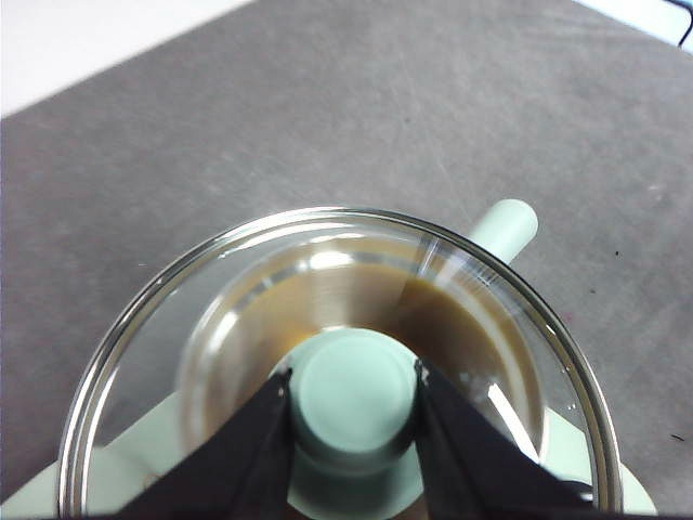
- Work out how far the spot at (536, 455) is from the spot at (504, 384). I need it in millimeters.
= 26
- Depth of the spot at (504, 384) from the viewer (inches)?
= 7.2
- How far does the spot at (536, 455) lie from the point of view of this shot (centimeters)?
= 17.1
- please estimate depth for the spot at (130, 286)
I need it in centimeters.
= 38.9
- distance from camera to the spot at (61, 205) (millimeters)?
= 431
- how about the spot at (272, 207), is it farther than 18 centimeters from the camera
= yes
